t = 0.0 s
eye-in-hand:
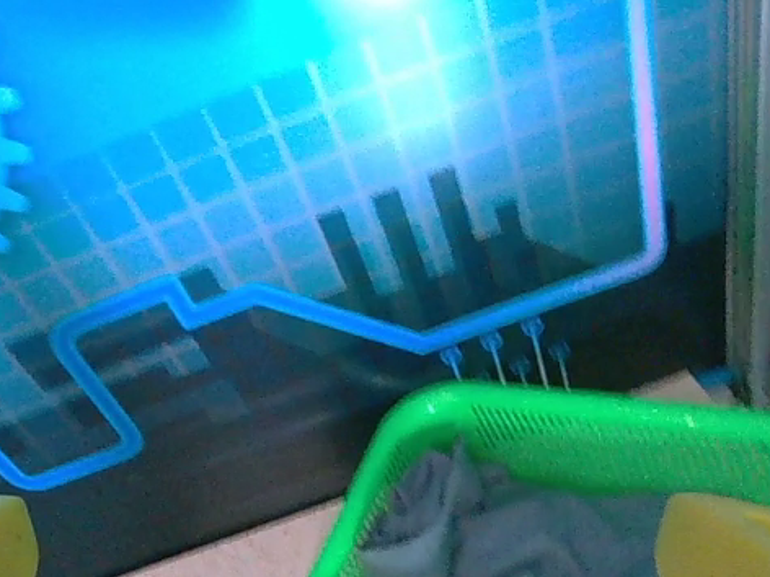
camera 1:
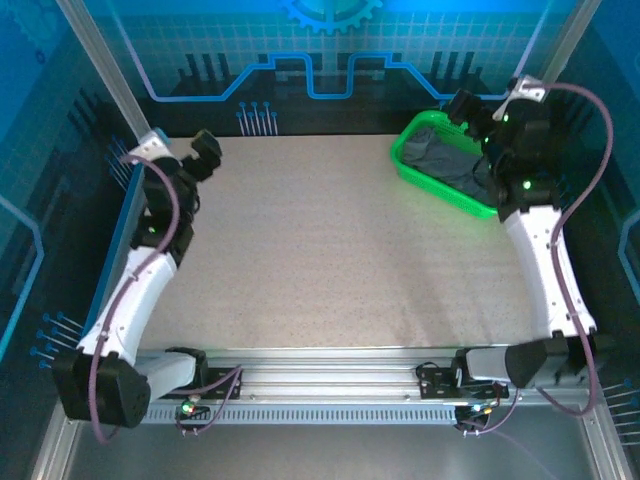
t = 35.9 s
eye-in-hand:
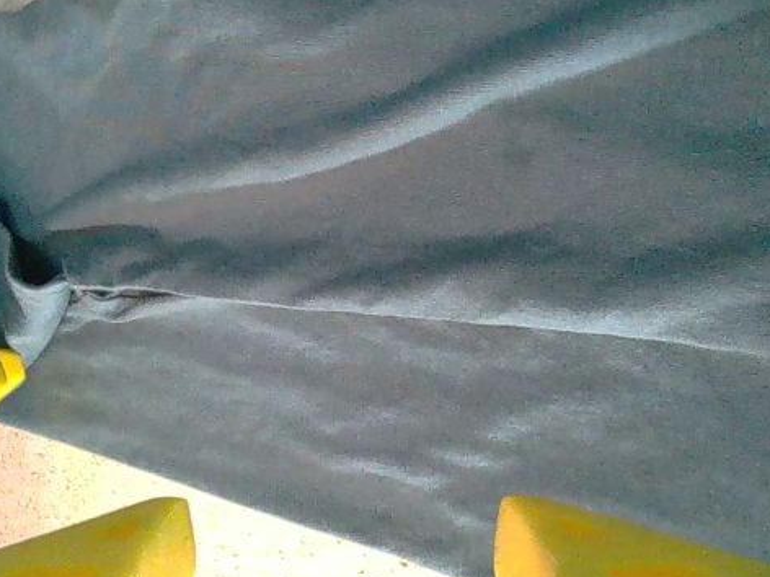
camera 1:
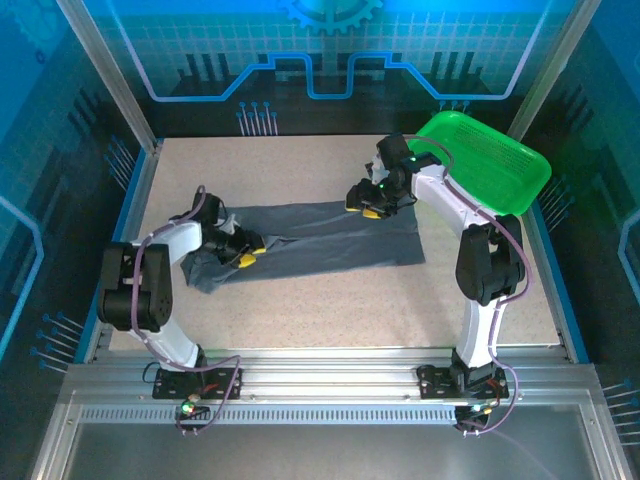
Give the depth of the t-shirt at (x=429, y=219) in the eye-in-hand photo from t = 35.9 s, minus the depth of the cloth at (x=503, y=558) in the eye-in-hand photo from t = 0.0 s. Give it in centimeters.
-26.0
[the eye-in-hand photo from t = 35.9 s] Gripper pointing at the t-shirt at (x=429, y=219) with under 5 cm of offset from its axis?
Yes.
